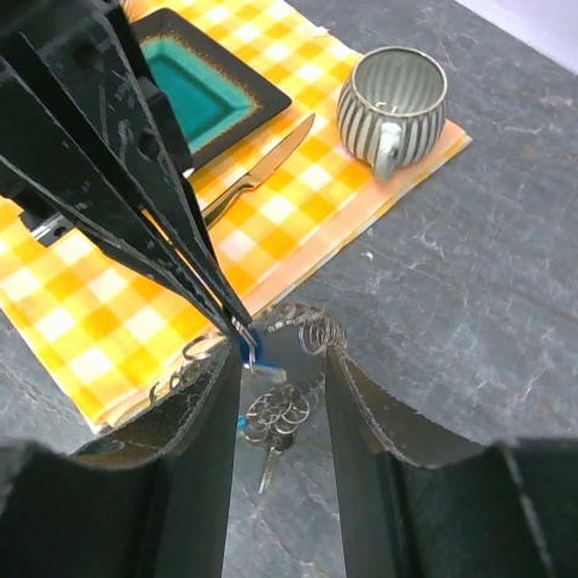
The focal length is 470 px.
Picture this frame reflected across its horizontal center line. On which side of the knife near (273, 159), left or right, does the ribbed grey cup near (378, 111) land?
Right.
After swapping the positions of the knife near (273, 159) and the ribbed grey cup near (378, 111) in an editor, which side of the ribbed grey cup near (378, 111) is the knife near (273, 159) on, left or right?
Right.
